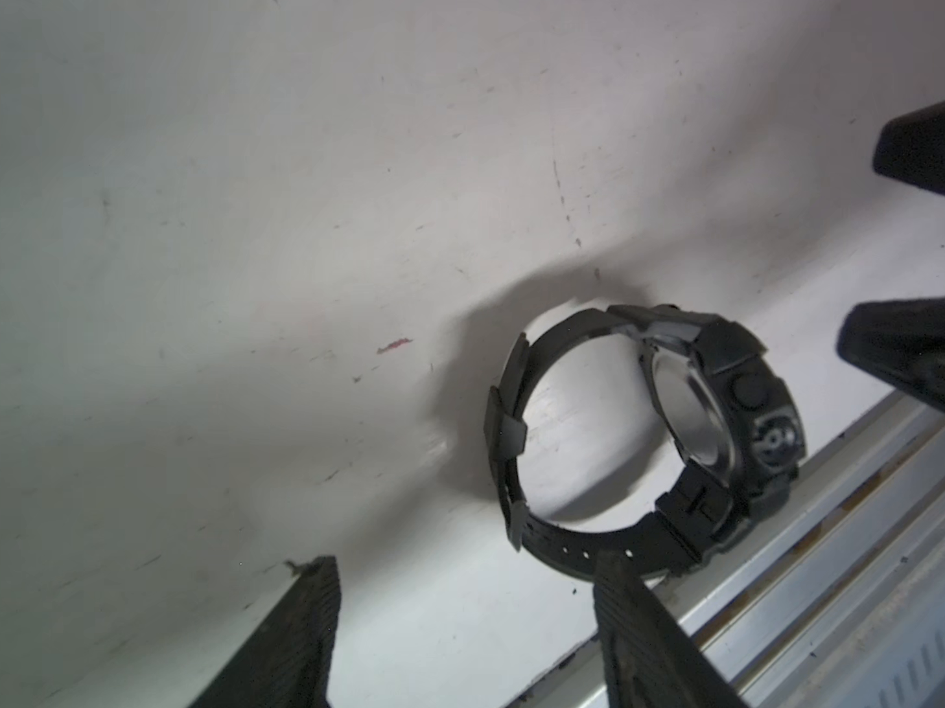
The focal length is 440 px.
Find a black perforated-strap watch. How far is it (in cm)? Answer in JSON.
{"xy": [700, 355], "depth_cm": 10.9}
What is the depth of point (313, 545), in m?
0.120
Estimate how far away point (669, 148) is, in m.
0.148
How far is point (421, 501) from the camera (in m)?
0.129
